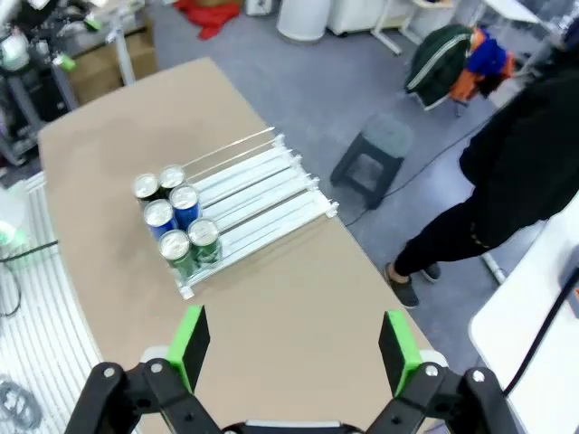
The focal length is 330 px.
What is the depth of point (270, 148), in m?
0.803
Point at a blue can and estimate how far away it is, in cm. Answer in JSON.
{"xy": [184, 198], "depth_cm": 55.7}
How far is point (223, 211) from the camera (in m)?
0.706
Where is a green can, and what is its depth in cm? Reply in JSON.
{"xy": [204, 232], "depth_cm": 53.5}
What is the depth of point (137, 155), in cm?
74.9
